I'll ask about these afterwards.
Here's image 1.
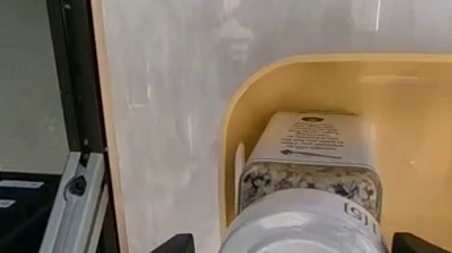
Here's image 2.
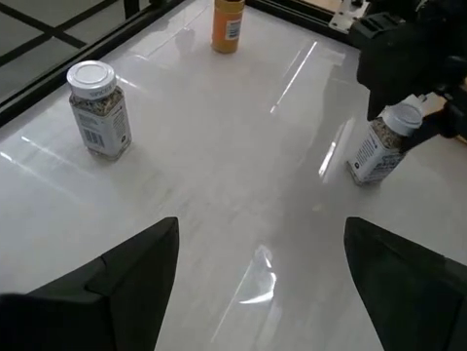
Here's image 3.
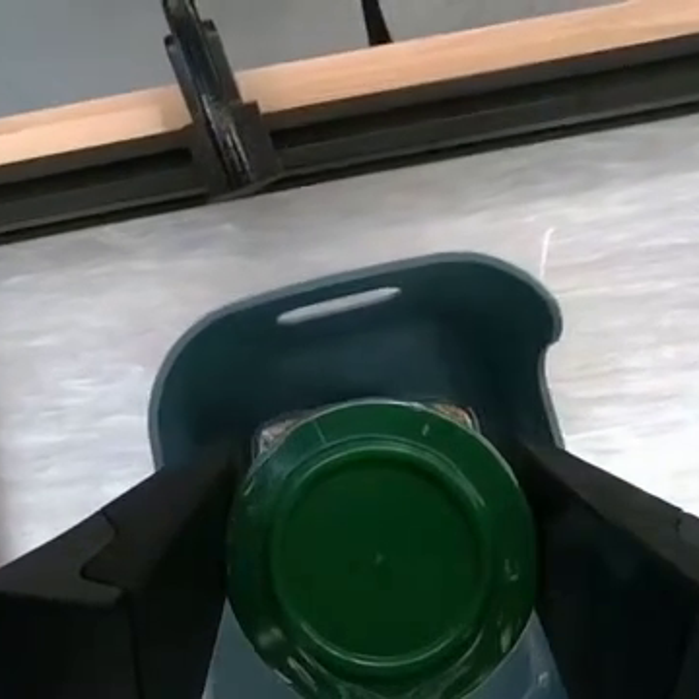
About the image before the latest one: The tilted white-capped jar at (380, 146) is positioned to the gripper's right.
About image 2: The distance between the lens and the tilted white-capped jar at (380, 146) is 35 cm.
